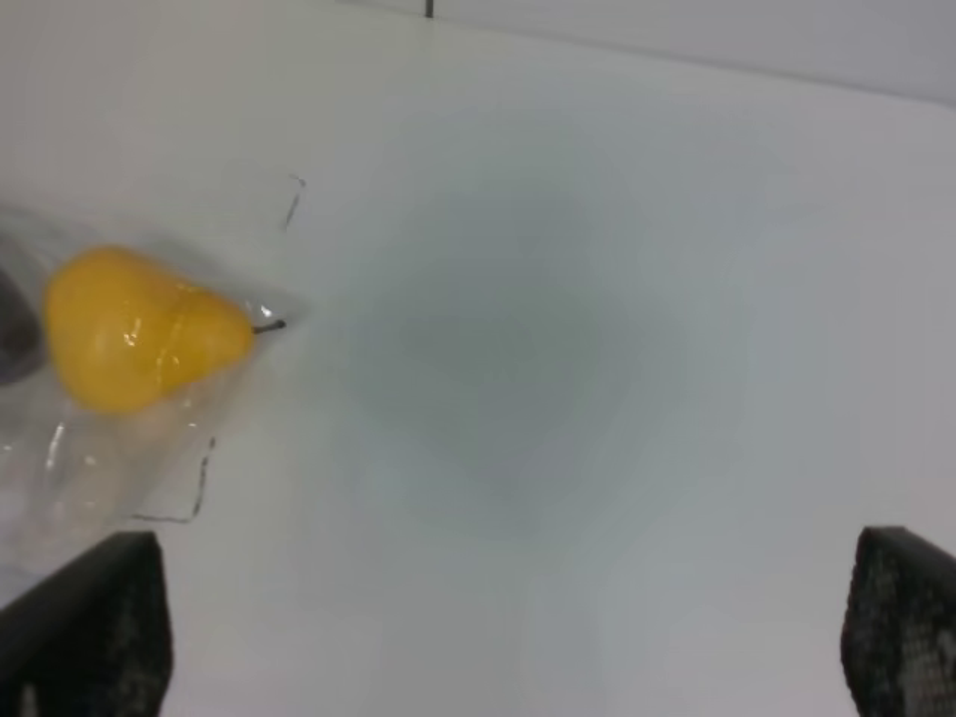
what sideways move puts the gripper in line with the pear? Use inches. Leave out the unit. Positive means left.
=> +6
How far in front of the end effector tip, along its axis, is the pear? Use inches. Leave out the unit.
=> 11
